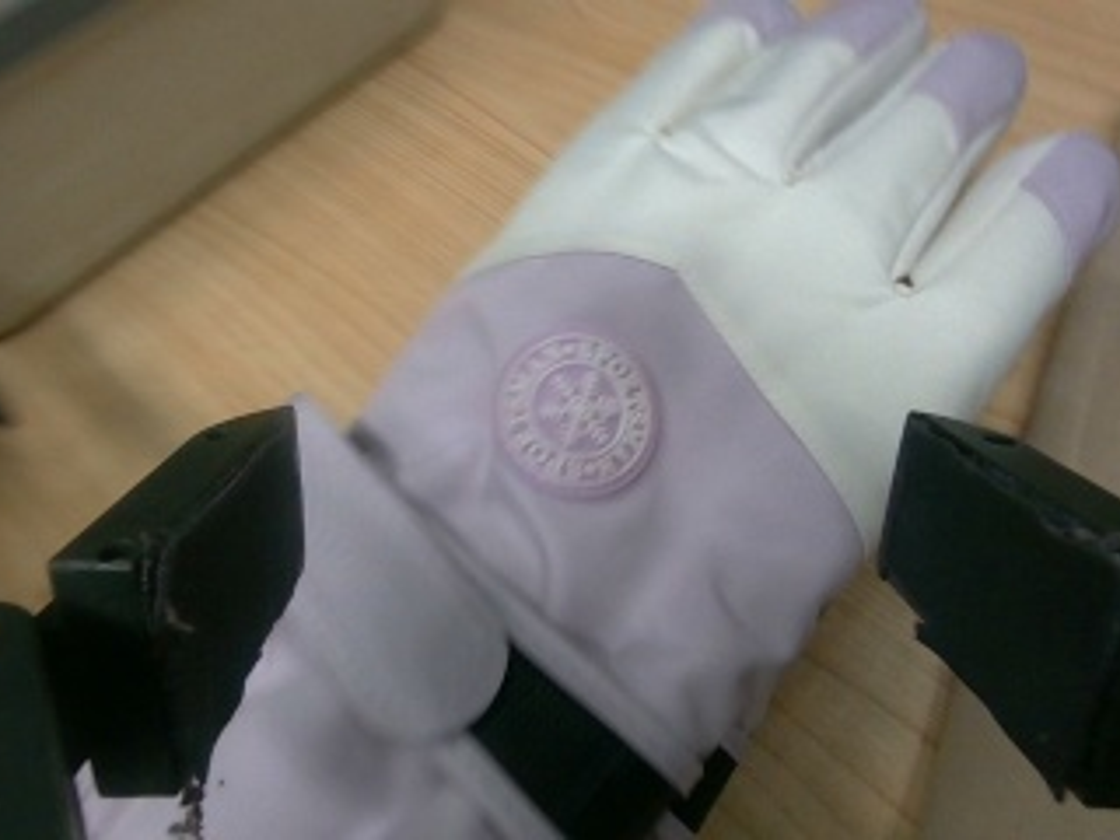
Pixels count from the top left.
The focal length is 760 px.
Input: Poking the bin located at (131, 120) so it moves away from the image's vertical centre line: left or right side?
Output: right
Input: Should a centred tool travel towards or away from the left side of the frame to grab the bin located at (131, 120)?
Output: towards
